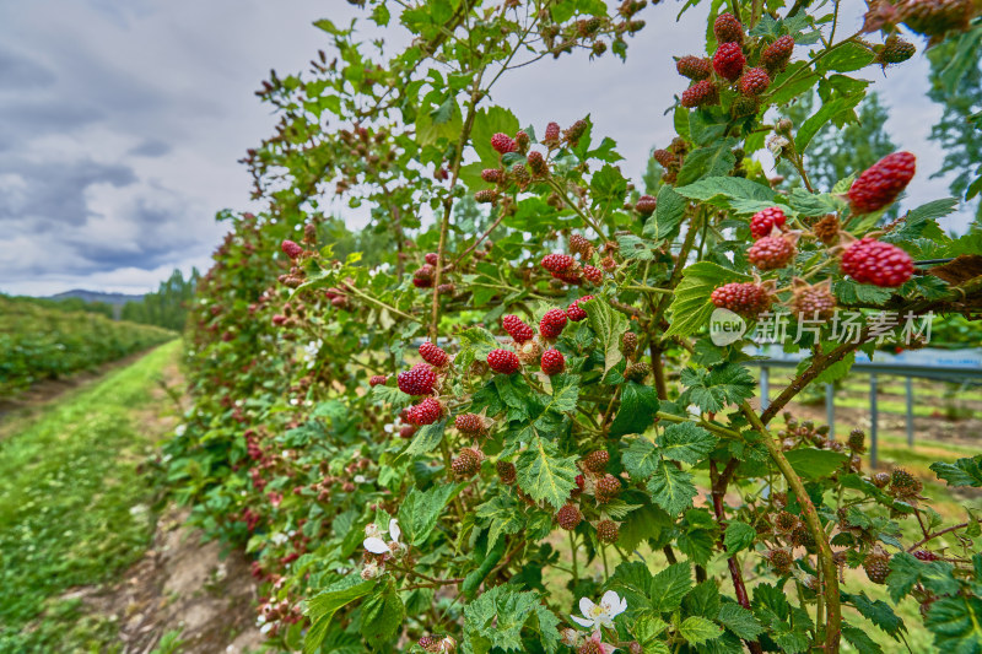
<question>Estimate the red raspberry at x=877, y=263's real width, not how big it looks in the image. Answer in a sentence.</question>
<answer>The breadth of the red raspberry at x=877, y=263 is about 1.8 cm.</answer>
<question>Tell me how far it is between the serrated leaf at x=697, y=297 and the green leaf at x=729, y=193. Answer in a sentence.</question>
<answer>Going straight from the serrated leaf at x=697, y=297 to the green leaf at x=729, y=193 covers 5.9 cm.</answer>
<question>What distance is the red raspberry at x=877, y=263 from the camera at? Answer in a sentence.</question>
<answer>The distance between the lens and the red raspberry at x=877, y=263 is 20.9 cm.</answer>
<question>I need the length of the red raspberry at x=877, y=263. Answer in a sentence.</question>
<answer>The physical length of the red raspberry at x=877, y=263 comes to roughly 3.0 cm.</answer>
